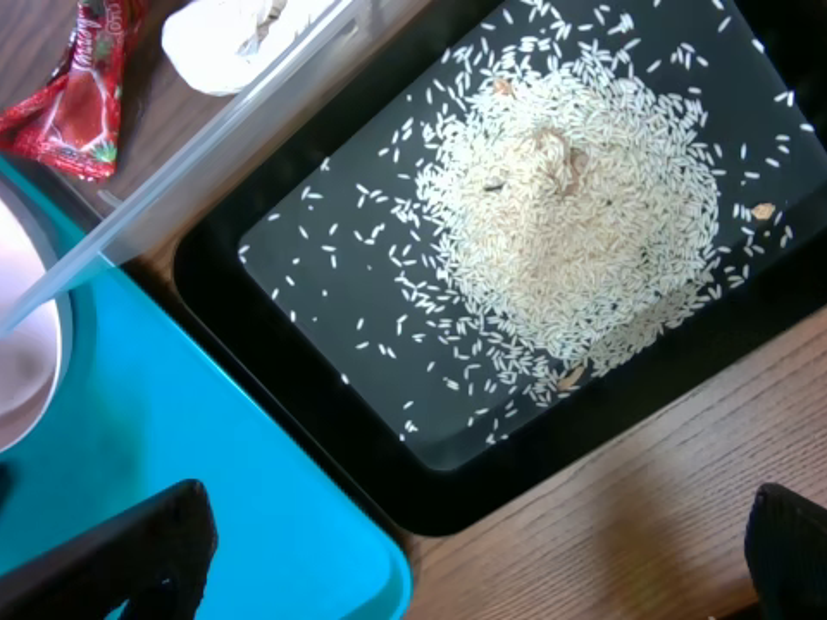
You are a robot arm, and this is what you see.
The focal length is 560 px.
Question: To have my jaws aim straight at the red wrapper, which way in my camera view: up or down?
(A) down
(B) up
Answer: B

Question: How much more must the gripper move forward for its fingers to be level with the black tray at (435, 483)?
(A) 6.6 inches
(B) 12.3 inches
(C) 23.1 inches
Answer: A

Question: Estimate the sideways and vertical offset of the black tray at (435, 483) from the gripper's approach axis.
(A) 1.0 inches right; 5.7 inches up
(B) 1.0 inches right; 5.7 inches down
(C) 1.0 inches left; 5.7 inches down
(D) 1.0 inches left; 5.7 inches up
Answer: C

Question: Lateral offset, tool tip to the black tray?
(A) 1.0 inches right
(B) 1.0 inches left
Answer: B

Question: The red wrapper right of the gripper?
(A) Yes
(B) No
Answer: B

